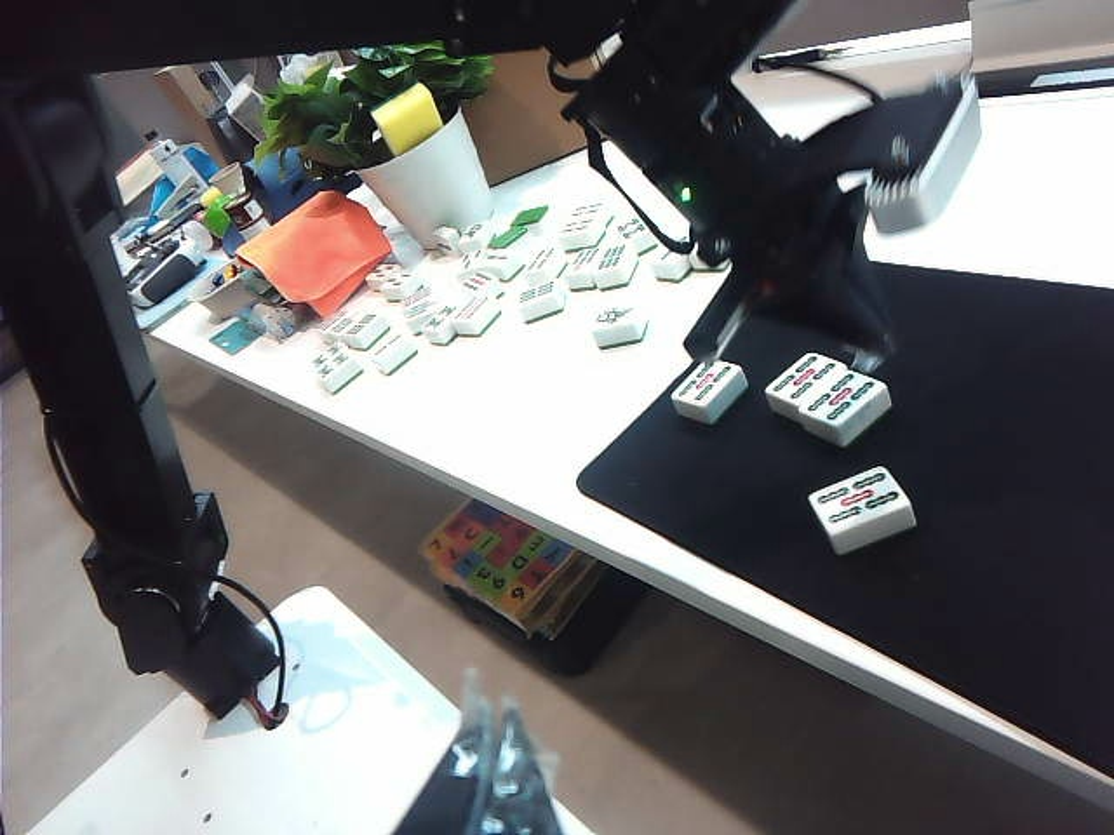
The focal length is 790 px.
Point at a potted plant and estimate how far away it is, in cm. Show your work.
Pixel: (436, 188)
Edge pixels: (260, 144), (472, 144)
Apparent size = 472 - 260 = 212 px
Actual size ≈ 25.0 cm
Depth = focal length × actual size / apparent size = 790 × 25.0 / 212 = 93.2 cm
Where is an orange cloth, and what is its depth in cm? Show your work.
Pixel: (324, 246)
Edge pixels: (279, 289), (358, 204)
Apparent size = √((358 - 279)² + (289 - 204)²) = 116 px
Actual size ≈ 15.4 cm
Depth = focal length × actual size / apparent size = 790 × 15.4 / 116 = 104.9 cm
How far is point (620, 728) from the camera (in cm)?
126.1
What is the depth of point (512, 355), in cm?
75.5
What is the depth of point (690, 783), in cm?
114.8
